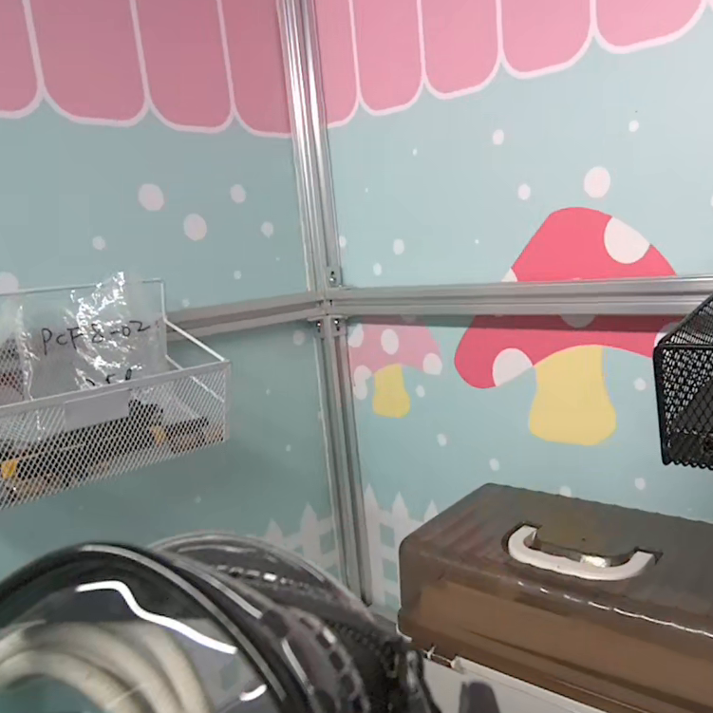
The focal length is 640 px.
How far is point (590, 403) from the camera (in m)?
0.671
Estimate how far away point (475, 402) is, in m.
0.777
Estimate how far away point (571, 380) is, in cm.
68.2
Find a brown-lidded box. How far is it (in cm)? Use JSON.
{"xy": [628, 607], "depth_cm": 48.2}
